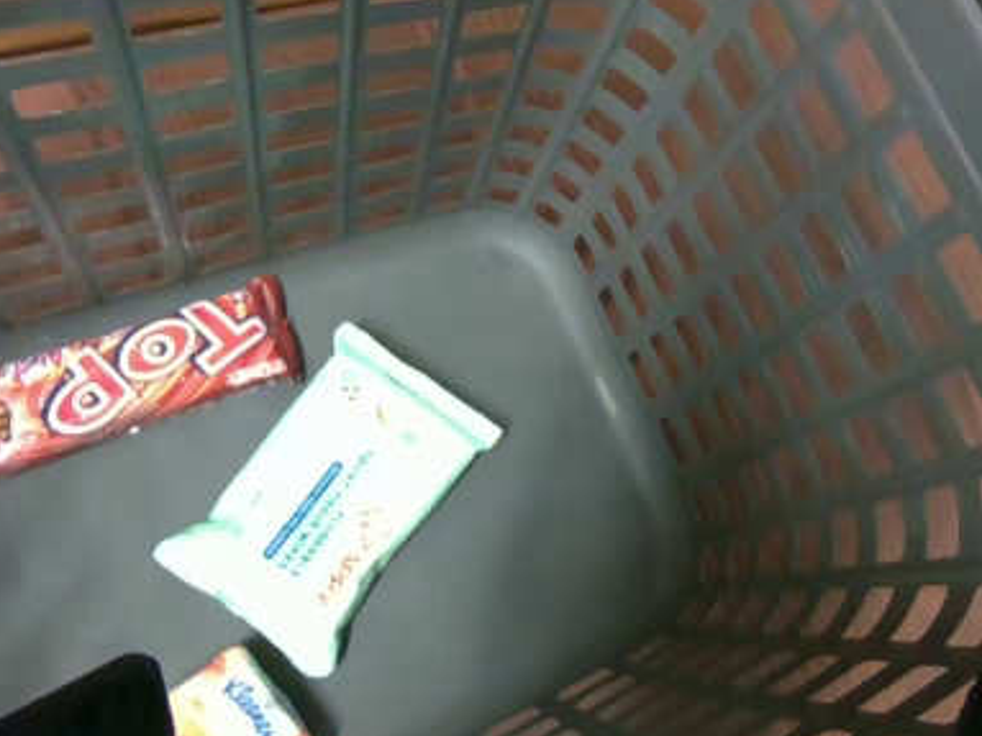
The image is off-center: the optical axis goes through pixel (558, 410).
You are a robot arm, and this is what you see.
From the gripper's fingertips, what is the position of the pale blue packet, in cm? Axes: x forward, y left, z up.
[26.2, 8.5, 1.0]
